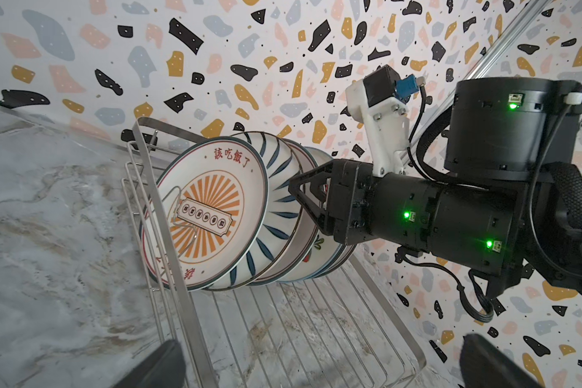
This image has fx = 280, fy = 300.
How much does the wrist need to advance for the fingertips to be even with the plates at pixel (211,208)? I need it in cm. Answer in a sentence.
It's 24.4cm.
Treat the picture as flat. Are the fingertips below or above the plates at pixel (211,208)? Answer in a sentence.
In the picture, the fingertips are below the plates at pixel (211,208).
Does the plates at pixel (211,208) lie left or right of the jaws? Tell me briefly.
Left, I think.
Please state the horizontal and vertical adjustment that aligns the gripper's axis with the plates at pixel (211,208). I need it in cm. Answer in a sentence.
You'd move 13.2cm to the left and 8.3cm down.
